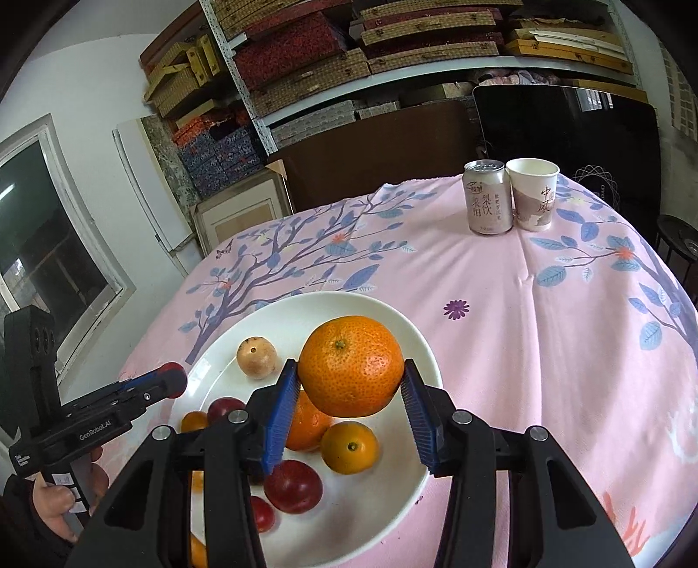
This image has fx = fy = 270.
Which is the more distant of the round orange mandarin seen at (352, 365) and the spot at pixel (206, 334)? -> The spot at pixel (206, 334), by depth.
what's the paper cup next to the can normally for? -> Holding drinks
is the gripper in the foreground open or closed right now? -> It's closed around an orange fruit, with the fingers held apart by it.
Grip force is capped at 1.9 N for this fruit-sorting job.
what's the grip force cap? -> 1.9 N
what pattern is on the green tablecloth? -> It's pink, with branches and leaves
